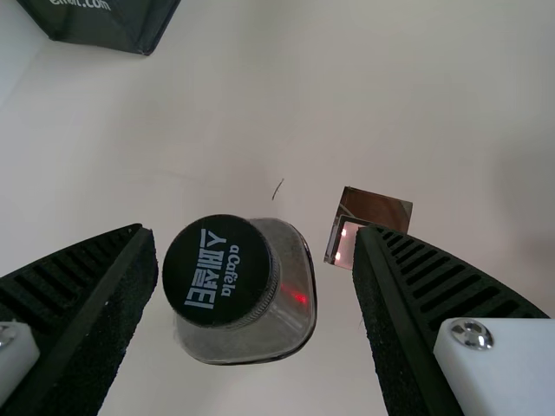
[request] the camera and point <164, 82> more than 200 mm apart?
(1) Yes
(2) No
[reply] (1)
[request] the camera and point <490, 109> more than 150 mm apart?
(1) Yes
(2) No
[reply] (1)
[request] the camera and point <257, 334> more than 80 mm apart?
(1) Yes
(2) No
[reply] (1)
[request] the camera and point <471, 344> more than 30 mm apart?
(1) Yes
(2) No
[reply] (1)
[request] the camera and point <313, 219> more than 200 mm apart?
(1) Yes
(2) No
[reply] (1)
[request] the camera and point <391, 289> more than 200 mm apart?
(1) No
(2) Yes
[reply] (1)
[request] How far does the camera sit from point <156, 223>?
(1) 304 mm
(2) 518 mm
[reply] (1)
